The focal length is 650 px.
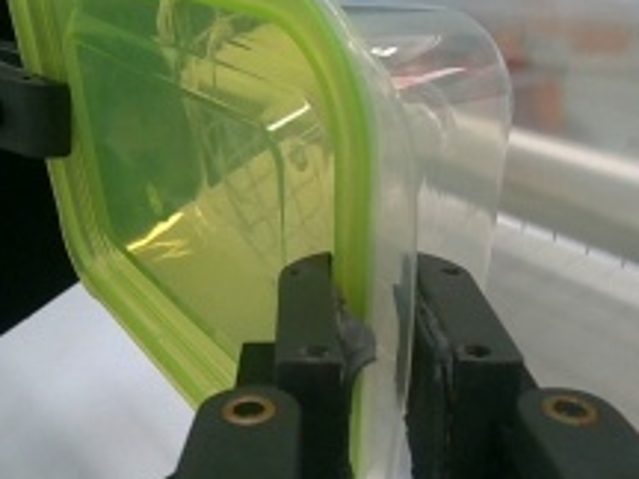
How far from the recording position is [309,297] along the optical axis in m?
0.09

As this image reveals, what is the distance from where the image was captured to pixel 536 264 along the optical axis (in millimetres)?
438

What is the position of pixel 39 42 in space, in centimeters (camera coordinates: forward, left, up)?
(19.6, 8.4, 5.9)

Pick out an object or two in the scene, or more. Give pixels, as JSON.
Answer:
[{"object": "green lid", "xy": [193, 170]}]

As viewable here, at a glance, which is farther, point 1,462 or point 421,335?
point 1,462

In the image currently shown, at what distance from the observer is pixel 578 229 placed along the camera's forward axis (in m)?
0.20

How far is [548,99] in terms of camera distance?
0.21m

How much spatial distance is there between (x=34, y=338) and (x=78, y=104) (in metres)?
0.41

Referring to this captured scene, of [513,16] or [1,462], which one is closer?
[513,16]

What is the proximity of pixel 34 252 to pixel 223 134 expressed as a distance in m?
1.11

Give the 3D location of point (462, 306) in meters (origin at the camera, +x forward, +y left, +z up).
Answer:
(0.088, -0.020, -0.009)

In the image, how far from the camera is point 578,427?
65 millimetres

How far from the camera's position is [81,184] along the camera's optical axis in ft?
0.72

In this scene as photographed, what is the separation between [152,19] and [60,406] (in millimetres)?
393

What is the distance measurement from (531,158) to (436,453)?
0.16 meters

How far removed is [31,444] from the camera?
459 mm

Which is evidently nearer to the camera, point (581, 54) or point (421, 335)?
point (421, 335)

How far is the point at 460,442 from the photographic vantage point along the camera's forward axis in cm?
7.4
